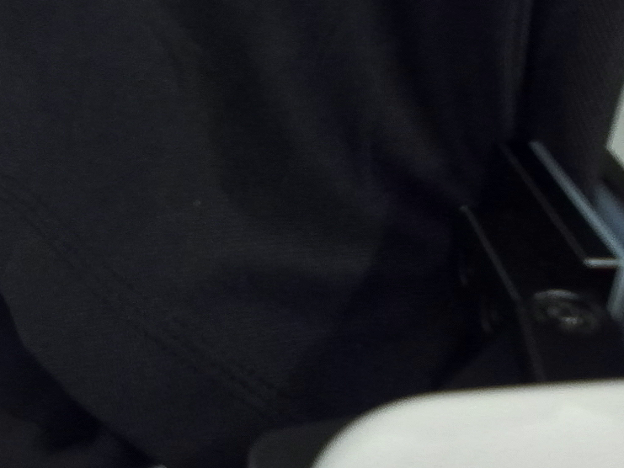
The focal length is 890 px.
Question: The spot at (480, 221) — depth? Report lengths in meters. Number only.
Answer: 0.148

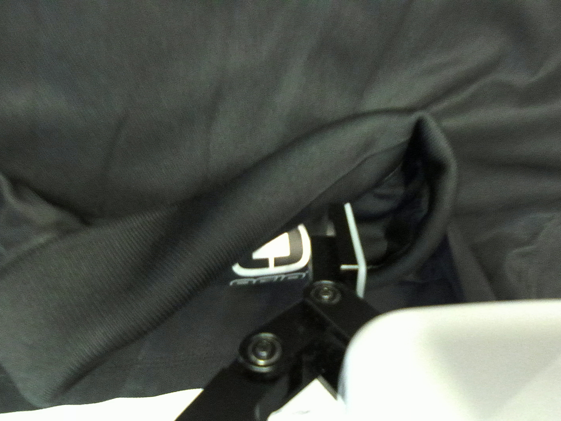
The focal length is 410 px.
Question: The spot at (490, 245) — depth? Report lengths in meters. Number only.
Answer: 0.263

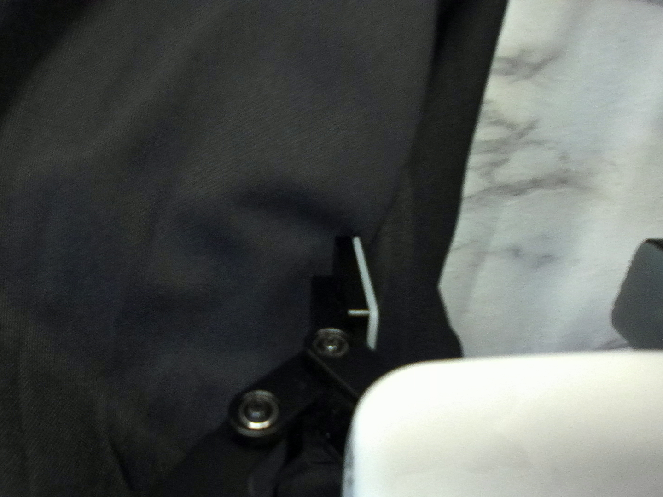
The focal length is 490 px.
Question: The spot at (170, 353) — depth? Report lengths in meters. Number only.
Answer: 0.157

